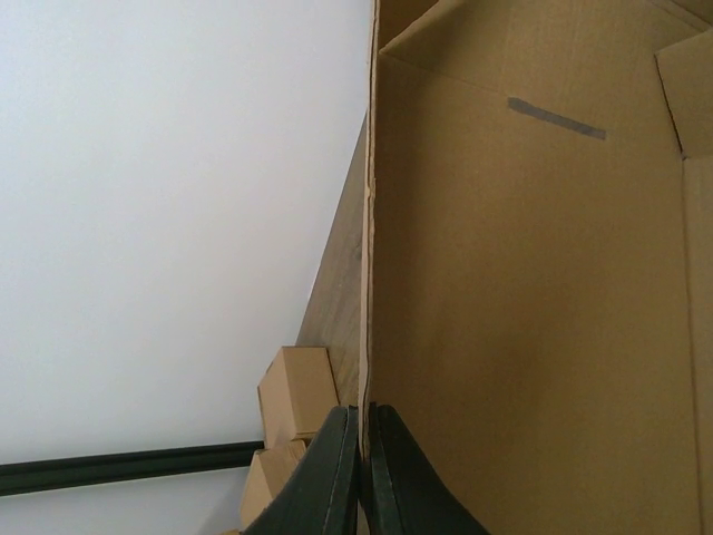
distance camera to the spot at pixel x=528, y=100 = 7 inches
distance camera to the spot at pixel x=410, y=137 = 6 inches
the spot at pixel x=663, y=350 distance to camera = 8 inches
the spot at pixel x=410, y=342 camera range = 5 inches
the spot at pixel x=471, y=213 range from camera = 6 inches
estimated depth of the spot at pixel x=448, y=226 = 6 inches
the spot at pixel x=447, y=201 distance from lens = 6 inches
